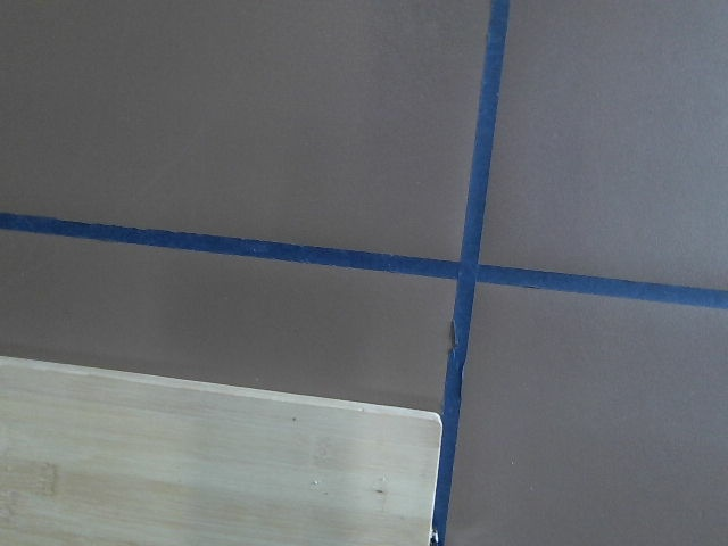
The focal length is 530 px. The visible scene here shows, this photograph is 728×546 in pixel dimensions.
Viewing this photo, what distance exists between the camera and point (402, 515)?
29.1cm

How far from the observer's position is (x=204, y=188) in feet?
1.007

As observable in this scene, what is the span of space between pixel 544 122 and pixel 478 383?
0.501 feet

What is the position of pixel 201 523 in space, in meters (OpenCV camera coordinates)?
(-0.092, 0.142, 0.295)

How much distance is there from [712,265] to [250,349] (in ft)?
0.871

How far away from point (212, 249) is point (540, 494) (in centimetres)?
23.5

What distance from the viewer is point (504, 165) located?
0.298 m

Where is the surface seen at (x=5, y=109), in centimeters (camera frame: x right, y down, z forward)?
(-21.5, -9.7, 31.3)

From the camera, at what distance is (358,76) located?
0.301 meters

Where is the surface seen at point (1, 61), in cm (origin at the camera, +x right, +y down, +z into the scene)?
(-21.7, -12.5, 31.2)

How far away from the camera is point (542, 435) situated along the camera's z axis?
299 mm

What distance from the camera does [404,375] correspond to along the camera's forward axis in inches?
11.89

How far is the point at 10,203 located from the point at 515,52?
1.011ft

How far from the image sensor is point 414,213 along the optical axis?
0.301 meters

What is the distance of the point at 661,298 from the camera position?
0.294 meters

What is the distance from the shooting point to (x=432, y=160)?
0.983 feet

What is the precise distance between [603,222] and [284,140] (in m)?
0.187

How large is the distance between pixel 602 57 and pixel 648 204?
0.086 meters
